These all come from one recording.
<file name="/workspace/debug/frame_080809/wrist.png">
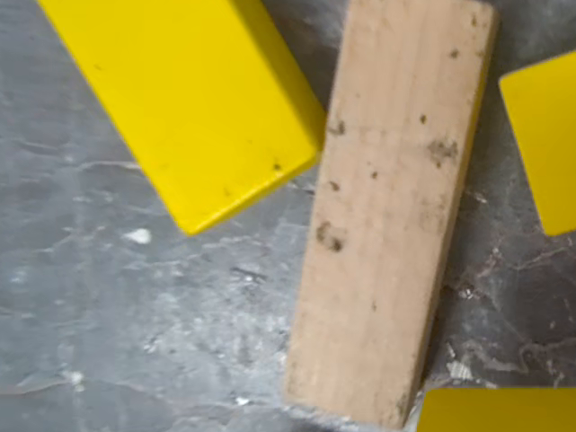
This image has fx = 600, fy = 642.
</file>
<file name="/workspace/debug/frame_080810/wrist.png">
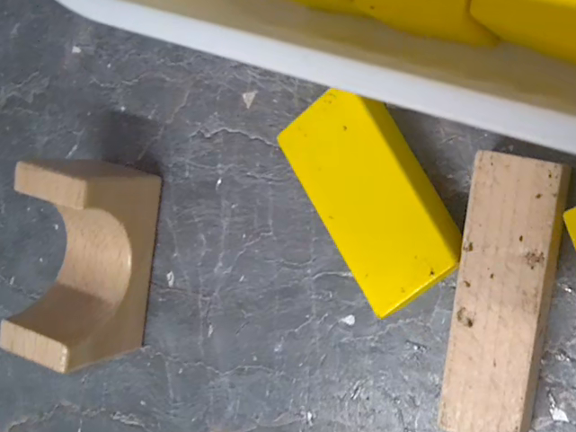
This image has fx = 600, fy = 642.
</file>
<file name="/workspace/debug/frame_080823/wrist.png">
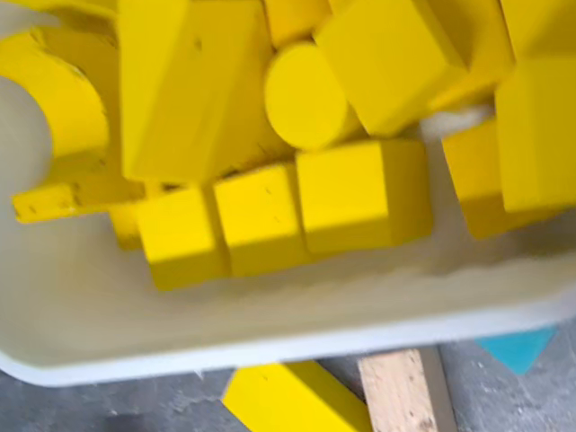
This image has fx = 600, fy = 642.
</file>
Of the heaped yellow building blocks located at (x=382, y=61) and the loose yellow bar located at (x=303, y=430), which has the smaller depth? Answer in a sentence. The heaped yellow building blocks is closer.
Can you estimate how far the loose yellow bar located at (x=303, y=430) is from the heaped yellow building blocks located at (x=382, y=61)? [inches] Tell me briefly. approx 5.1 inches
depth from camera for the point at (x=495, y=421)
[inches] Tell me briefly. 7.9 inches or so.
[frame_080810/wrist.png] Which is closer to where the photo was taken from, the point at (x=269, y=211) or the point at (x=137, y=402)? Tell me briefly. The point at (x=269, y=211), it seems.
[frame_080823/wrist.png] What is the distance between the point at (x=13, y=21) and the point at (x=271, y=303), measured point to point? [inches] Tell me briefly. Just about 5.9 inches.
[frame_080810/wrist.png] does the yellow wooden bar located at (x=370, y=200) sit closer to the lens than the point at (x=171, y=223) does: yes
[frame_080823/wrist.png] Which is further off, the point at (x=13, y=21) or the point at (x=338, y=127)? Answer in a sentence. The point at (x=13, y=21) is the more distant one.
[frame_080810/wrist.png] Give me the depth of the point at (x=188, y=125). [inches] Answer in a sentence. I'd say 9.2 inches.
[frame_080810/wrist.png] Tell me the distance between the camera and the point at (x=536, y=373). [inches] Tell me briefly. About 6.2 inches from the camera.
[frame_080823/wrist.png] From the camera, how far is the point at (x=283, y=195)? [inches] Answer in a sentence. Its depth is about 8.1 inches.
